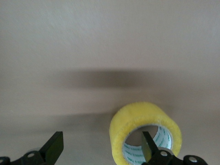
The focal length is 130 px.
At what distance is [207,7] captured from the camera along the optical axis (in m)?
0.20

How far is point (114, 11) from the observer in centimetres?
19.1

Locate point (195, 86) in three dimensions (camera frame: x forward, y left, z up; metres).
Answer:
(0.233, -0.149, -0.005)

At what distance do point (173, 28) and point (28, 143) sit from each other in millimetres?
308

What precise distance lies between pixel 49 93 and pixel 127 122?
129mm

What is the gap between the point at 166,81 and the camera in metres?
0.23

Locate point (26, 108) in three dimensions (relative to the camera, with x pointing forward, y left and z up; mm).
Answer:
(213, 135, -39)

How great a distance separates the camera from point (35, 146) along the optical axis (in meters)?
0.23

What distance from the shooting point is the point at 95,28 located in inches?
7.64

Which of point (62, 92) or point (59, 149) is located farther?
point (62, 92)

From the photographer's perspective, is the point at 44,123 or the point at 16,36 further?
the point at 44,123

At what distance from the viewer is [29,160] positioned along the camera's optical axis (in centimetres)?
9.8

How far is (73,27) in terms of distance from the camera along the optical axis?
0.625 feet

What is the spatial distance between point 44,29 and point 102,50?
3.45 inches

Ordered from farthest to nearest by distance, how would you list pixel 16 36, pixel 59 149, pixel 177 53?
pixel 177 53 → pixel 16 36 → pixel 59 149

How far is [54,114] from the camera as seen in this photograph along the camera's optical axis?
220 millimetres

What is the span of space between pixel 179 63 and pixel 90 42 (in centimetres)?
15.1
